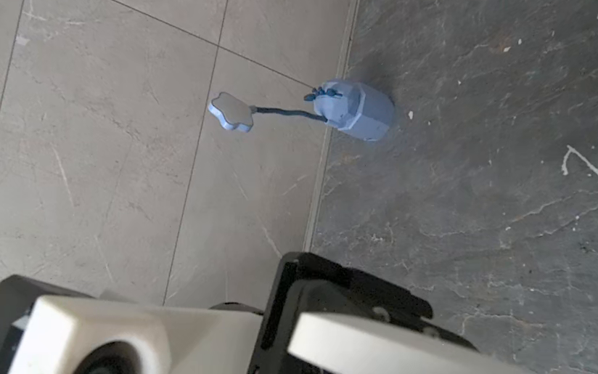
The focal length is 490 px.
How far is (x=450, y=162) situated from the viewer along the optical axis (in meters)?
0.551

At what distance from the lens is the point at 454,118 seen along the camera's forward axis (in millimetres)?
559

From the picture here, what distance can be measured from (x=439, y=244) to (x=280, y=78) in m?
0.375

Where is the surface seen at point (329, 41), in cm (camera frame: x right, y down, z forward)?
(4.7, -22.6, 83.0)

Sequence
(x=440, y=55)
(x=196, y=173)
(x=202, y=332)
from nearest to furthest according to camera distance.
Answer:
(x=202, y=332) < (x=440, y=55) < (x=196, y=173)

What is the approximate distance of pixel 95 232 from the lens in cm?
63.1

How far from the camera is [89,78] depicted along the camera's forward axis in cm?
62.2

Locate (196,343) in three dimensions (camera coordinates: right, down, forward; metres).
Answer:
(-0.031, 0.044, 0.143)

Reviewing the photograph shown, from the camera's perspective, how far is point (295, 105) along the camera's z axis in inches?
31.47

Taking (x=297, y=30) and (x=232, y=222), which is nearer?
(x=232, y=222)

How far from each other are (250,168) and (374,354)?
68.2cm

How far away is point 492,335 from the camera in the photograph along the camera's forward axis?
0.466m

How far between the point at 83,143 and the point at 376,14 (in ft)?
1.433

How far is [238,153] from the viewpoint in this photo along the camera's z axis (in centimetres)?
74.3

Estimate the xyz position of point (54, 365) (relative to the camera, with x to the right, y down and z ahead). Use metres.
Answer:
(-0.052, 0.036, 0.100)

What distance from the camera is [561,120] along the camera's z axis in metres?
0.459

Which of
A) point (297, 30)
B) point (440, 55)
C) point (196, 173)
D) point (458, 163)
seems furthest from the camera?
point (297, 30)

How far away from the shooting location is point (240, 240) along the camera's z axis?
750mm

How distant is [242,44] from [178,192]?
9.06 inches

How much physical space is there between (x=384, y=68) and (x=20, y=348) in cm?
62.3

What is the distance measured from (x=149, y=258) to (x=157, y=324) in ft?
1.925

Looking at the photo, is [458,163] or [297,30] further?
[297,30]

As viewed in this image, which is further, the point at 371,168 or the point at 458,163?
the point at 371,168
